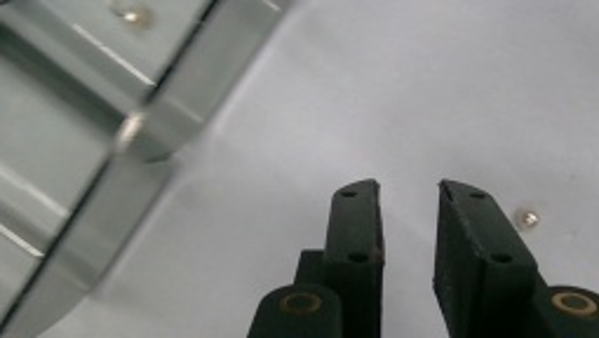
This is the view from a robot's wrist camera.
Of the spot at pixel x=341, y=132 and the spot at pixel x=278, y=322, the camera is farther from the spot at pixel x=341, y=132.
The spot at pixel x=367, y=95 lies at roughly 141 millimeters from the camera.
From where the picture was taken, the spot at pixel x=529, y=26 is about 132 millimeters away.
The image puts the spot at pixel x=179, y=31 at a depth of 147 millimeters.
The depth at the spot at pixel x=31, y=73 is 155 millimeters.
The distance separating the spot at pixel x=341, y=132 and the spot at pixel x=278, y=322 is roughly 85 millimeters.
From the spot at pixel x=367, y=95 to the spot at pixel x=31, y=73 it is 94 millimeters.
